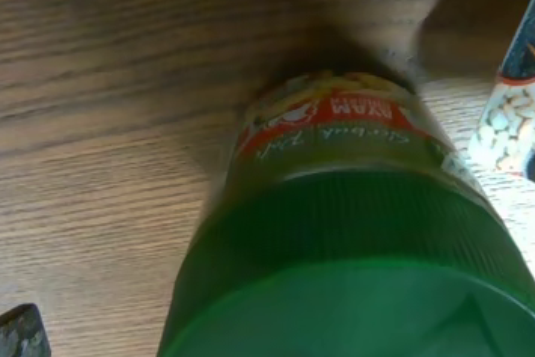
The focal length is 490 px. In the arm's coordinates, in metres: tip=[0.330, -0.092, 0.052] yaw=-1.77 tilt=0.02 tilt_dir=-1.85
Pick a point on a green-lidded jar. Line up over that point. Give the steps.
Green-lidded jar: pixel (362, 315)
Going straight down, the gripper lands at: (299, 179)
Error right in the picture ≈ 0.008 m
Error up in the picture ≈ 0.024 m, after correcting for the viewing angle (in raw pixels, the point is below the landing spot)
Picture right, in the arm's axes = (cos(yaw), sin(yaw)) = (cos(-1.77), sin(-1.77)) = (-0.198, -0.980)
Picture up, in the arm's axes = (-sin(yaw), cos(yaw)) = (0.980, -0.198)
Move = error right × picture right + error up × picture up = 0.008 × (-0.198, -0.980) + 0.024 × (0.980, -0.198) = (0.022, -0.013) m
New position = tip + move = (0.330, -0.092) + (0.022, -0.013) = (0.352, -0.105) m
Distance to move = √(0.022² + (-0.013)²) = 0.026 m
Lined up before the move (within 0.02 m)? 0.026 ≥ 0.02, so no
